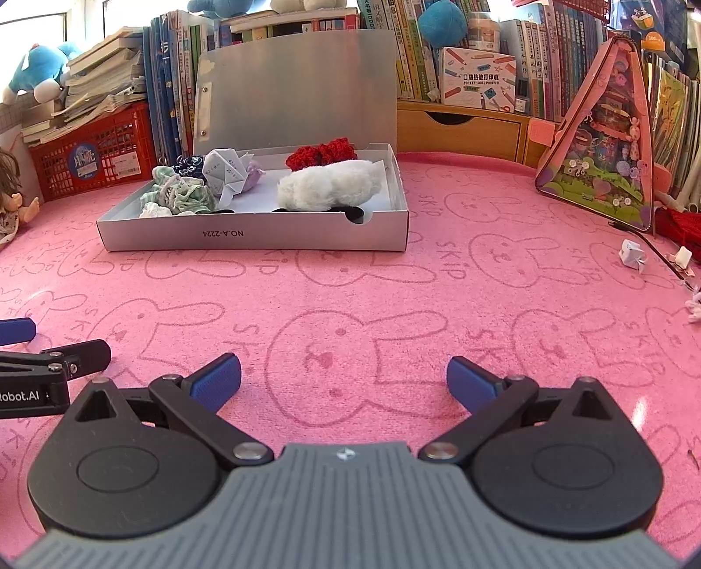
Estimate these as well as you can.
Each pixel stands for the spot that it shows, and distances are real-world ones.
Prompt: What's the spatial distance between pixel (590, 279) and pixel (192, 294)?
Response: 0.313 m

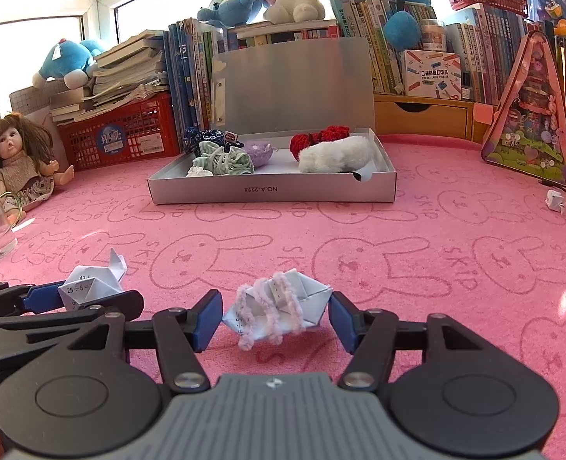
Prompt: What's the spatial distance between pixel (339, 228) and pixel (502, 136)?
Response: 0.356 m

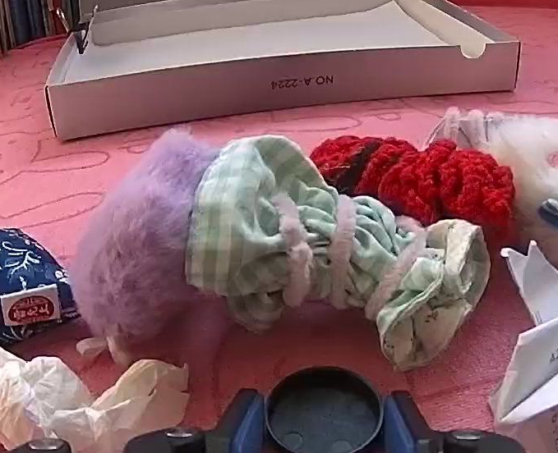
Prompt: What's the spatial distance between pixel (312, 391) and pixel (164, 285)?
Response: 0.051 m

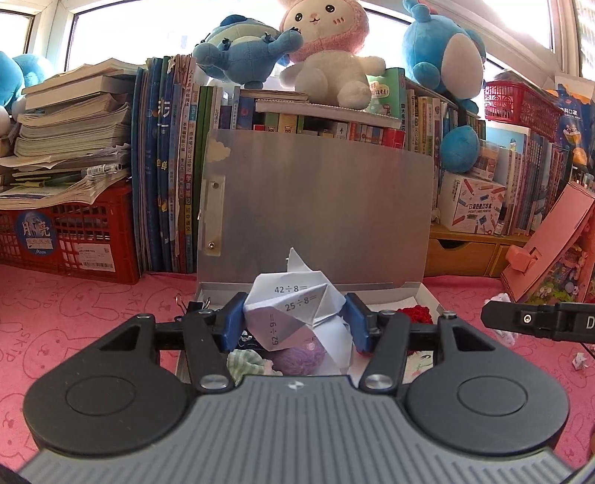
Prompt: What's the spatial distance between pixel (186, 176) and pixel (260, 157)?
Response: 0.096 m

